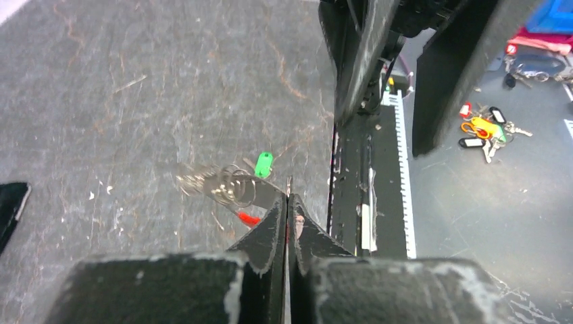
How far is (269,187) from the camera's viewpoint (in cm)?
45.7

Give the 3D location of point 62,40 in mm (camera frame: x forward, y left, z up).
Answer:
(592, 468, 252)

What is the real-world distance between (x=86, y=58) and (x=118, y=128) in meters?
0.20

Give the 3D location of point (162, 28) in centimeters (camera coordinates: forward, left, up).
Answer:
(63.9, 28.4, 29.8)

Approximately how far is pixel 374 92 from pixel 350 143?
0.13 meters

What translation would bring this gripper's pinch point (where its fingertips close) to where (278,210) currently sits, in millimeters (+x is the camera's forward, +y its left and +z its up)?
(-31, 3, 0)

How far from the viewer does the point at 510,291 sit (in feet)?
1.32

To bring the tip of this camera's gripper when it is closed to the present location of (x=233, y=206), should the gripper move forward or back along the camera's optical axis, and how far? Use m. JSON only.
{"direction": "forward", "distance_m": 0.287}

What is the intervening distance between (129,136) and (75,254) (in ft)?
0.64

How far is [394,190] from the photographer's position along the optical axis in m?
0.47

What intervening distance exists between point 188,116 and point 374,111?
0.34m

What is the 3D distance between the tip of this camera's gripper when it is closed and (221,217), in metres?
0.30

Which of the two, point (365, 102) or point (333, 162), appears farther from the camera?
point (365, 102)

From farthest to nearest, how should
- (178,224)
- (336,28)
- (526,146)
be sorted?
(526,146), (178,224), (336,28)

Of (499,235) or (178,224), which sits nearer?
(178,224)

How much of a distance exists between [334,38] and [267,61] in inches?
19.46

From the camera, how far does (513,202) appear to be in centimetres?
47.7

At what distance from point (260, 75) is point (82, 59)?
1.154ft

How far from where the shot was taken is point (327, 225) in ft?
1.43

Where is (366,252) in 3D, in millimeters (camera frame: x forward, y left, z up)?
(415, -107, -128)

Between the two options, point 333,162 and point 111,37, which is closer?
point 333,162

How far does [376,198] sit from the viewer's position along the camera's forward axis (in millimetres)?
459

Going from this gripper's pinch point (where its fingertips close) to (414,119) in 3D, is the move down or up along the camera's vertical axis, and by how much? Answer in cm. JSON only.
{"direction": "up", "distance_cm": 4.0}

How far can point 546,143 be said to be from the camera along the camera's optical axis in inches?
21.69

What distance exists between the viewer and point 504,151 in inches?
20.95

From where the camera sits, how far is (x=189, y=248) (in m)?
0.40

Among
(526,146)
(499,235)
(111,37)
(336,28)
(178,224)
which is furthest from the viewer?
(111,37)
